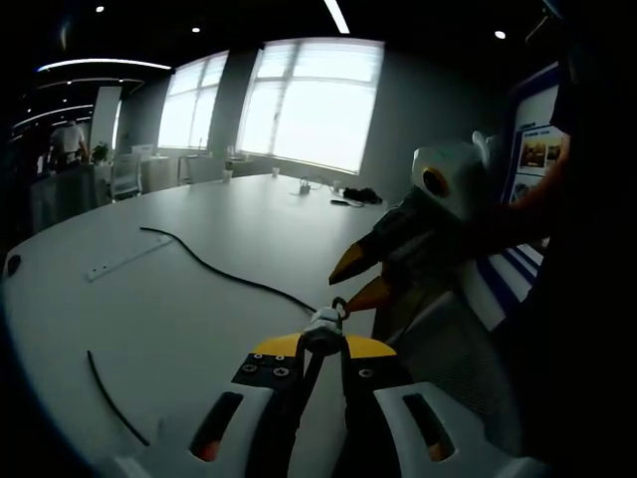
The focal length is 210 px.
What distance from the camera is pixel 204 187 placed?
1.104 m

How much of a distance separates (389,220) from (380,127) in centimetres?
237.1

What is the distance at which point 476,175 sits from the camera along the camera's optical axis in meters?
0.120

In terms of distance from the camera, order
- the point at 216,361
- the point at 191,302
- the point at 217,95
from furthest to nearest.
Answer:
1. the point at 217,95
2. the point at 191,302
3. the point at 216,361

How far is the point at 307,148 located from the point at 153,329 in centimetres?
271.4

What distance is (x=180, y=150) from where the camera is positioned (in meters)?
3.217

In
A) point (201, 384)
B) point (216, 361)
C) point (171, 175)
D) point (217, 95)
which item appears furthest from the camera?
point (171, 175)

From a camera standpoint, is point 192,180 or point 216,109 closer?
point 192,180

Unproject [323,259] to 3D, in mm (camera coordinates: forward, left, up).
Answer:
(603, -6, -52)

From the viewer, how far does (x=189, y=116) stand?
9.772 ft

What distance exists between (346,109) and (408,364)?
270.0cm

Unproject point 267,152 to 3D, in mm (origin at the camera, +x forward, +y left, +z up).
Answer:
(2779, 785, 1273)

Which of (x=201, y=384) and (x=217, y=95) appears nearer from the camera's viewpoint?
(x=201, y=384)

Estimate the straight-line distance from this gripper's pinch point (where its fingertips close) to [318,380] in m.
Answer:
0.200

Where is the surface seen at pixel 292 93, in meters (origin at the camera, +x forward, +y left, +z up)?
(2.377, 0.410, 2.051)

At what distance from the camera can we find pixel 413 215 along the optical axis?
19.6 cm

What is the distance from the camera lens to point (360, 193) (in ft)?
5.540

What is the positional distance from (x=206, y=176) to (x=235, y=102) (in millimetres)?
2225

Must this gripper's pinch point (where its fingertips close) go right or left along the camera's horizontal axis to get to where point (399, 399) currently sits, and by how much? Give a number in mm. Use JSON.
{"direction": "right", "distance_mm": 23}

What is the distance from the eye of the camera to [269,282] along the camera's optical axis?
451 millimetres

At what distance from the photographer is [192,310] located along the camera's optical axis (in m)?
0.315

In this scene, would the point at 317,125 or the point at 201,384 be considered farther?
the point at 317,125

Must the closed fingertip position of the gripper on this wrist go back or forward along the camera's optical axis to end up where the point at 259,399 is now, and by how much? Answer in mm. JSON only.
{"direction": "back", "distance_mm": 61}

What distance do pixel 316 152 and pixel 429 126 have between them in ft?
4.785

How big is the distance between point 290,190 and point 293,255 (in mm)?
914

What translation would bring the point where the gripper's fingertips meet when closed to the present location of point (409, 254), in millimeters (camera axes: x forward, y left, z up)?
(73, -80, 46)

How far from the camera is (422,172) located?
0.159 m
